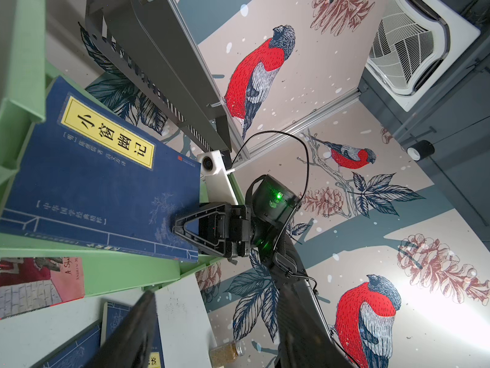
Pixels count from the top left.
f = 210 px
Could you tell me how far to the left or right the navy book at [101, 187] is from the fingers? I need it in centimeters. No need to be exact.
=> Just about 10 centimeters left.
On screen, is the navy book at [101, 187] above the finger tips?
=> Yes.
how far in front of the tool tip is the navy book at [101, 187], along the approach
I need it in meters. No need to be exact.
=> 0.10 meters more.
